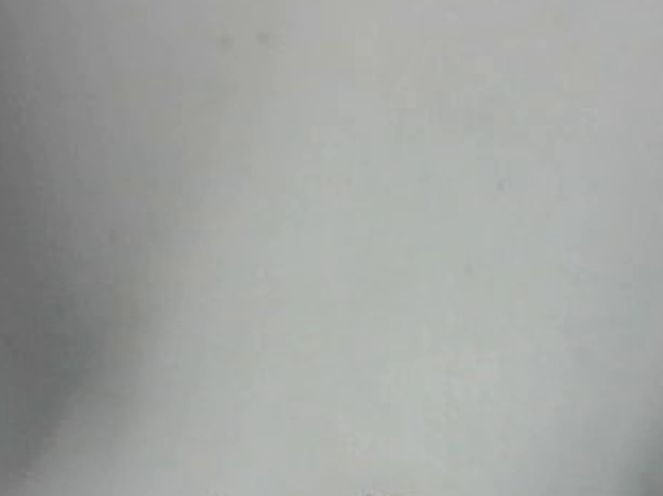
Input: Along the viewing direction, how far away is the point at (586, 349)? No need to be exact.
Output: I'd estimate 21 centimeters.
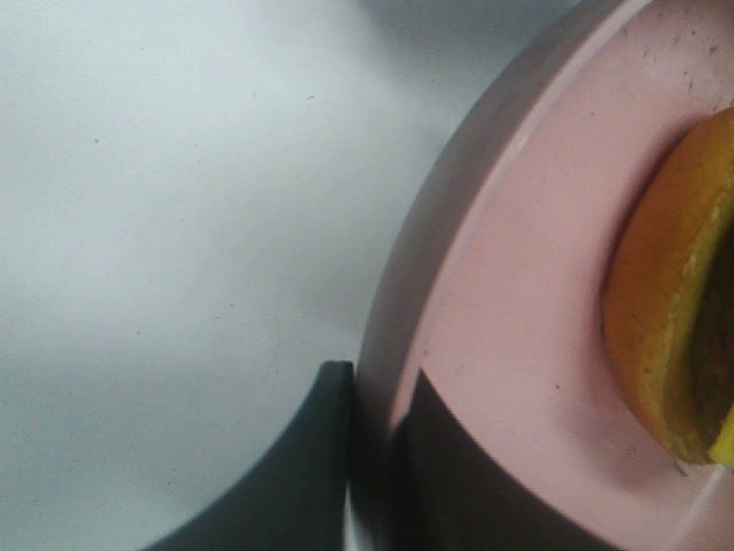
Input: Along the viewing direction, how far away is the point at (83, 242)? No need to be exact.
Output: I'd estimate 21 centimeters.
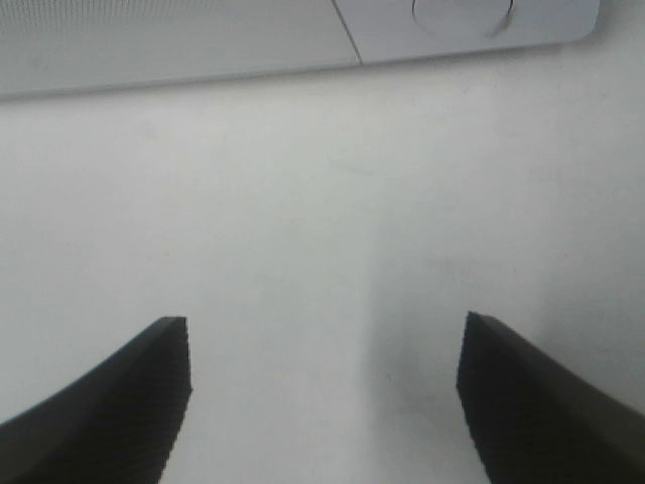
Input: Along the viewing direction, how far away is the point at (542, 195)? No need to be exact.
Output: I'd estimate 20 centimeters.
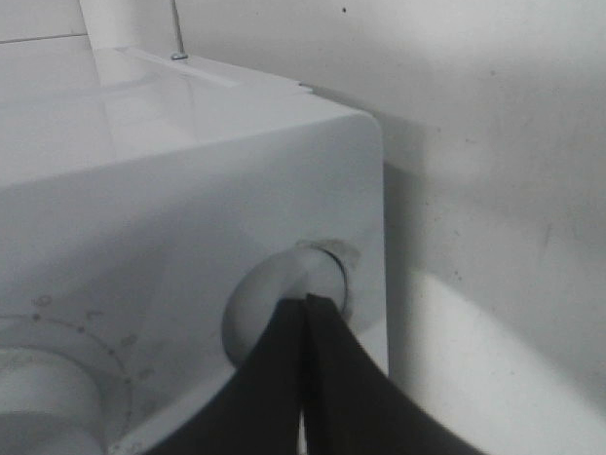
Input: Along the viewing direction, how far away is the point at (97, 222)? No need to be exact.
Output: I'd estimate 9 centimeters.
